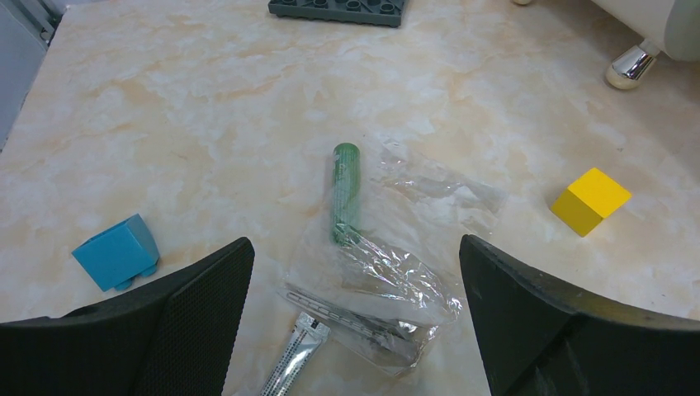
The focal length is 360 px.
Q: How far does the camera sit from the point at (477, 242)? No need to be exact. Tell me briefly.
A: 134mm or so.
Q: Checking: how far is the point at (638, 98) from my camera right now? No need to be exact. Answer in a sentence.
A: That's 262mm.
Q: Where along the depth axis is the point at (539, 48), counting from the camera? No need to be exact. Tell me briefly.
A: Estimated at 298mm.
